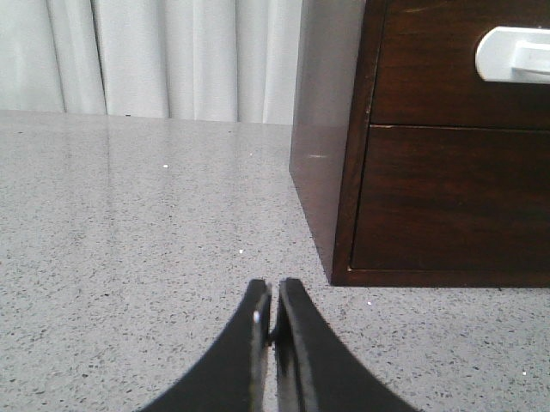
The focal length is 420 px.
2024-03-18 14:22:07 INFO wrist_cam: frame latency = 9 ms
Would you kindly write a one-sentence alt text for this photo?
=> A dark brown wooden cabinet with a white handle stands on a speckled grey surface, with dark gripper fingers in the foreground.
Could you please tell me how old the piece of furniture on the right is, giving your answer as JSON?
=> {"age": null, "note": "I'm sorry, but its age can't be told from the photo."}
Nearer to camera: the drawer located at [447, 60], or the point at [171, 33]?
=> the drawer located at [447, 60]
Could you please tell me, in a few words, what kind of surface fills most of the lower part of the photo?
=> A speckled grey surface
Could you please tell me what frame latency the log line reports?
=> The log line reports a frame latency of 9 ms.
How distant is the point at [15, 255] from the drawer located at [447, 60]?
=> about 0.317 m
Find the distance between the point at [177, 301] and the camera.
=> about 0.269 m
